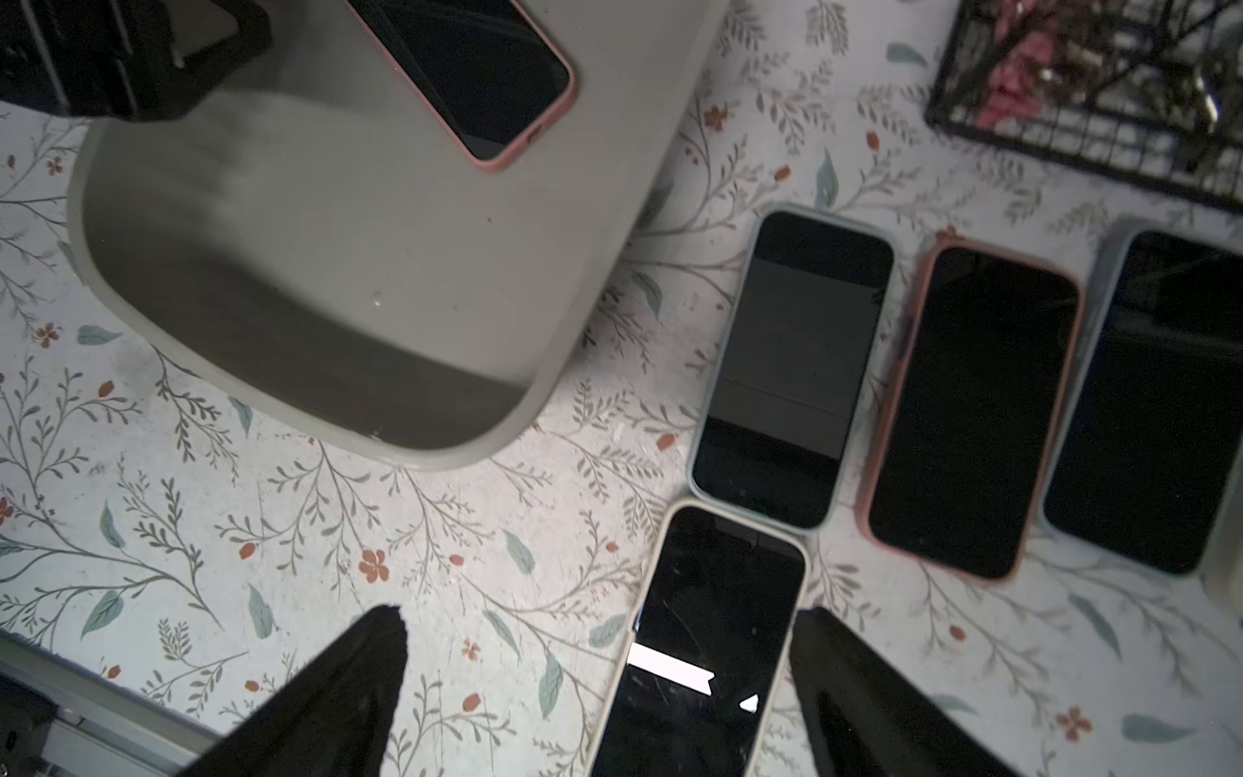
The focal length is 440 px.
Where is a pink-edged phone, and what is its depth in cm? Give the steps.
Position in the image: (964, 427)
Endpoints: (932, 560), (1010, 252)
Size in pixels = sqrt((1010 - 932)**2 + (560 - 252)**2) = 318 px
Physical size ~ 15.0 cm
Depth = focal length * physical size / size in pixels = 440 * 15.0 / 318 = 20.8 cm
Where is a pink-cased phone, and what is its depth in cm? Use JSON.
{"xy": [951, 241], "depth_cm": 22.3}
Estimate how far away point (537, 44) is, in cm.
24.4
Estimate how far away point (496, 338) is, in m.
0.249
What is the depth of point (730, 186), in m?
0.243
